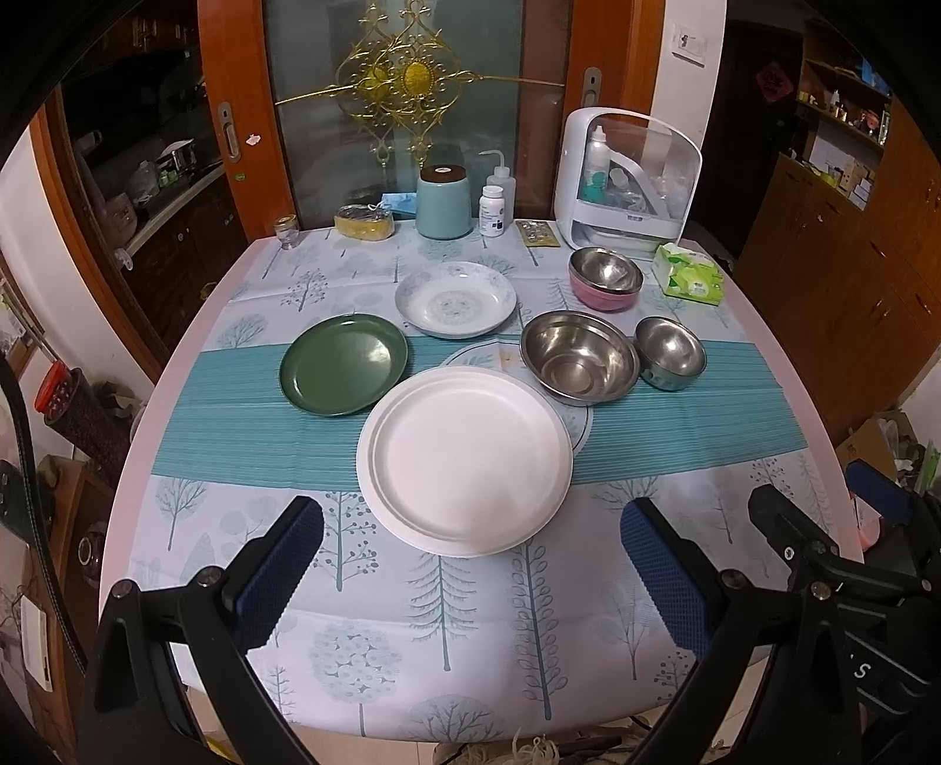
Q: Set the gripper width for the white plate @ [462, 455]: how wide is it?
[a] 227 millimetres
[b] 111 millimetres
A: [a]
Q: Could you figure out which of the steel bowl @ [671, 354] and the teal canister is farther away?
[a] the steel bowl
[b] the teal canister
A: [b]
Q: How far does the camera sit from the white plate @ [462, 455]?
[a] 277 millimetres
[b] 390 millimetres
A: [b]
